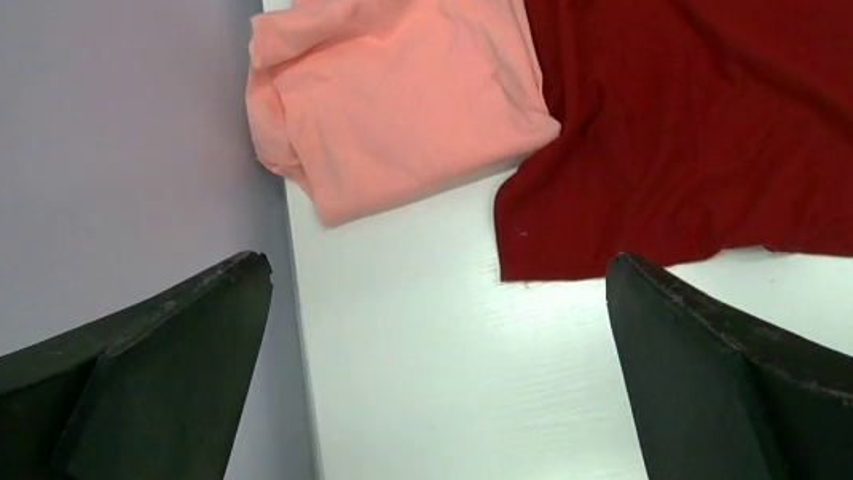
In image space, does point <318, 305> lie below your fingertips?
Yes.

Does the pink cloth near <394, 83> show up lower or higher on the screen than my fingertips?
The pink cloth near <394, 83> is higher in the picture.

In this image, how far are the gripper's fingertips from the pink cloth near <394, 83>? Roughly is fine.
Distance is 0.37 metres.

